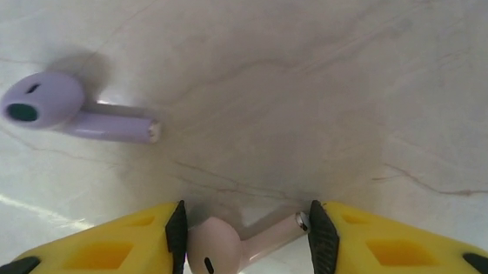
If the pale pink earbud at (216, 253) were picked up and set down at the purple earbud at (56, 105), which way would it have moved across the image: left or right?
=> Left
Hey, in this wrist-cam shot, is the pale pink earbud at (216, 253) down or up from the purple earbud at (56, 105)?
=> Down
